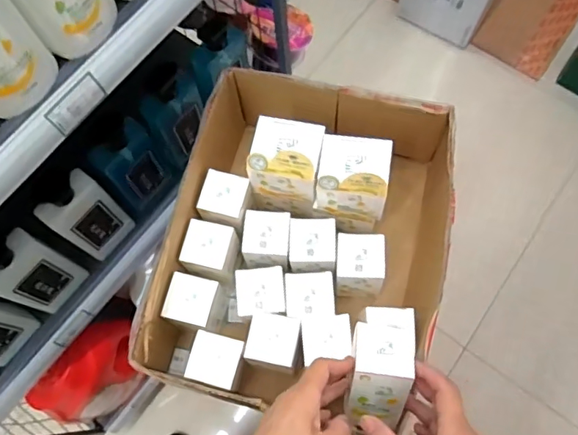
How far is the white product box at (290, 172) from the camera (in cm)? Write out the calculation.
Edges: (290, 120), (276, 208)
Real span ≈ 10.6 cm
Apparent span = √((290 − 276)² + (208 − 120)²) = 89 px
Focal length ≈ 510 px
Depth = focal length × real span / apparent span = 510 × 10.6 / 89 = 60.7 cm
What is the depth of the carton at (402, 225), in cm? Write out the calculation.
Edges: (323, 82), (262, 408)
Real span ≈ 38.7 cm
Apparent span = √((323 − 262)² + (408 − 82)²) = 332 px
Depth = focal length × real span / apparent span = 510 × 38.7 / 332 = 59.4 cm
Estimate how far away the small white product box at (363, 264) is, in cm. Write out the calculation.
Edges: (360, 234), (360, 297)
Real span ≈ 7.6 cm
Apparent span = 297 − 234 = 63 px
Depth = focal length × real span / apparent span = 510 × 7.6 / 63 = 61.5 cm
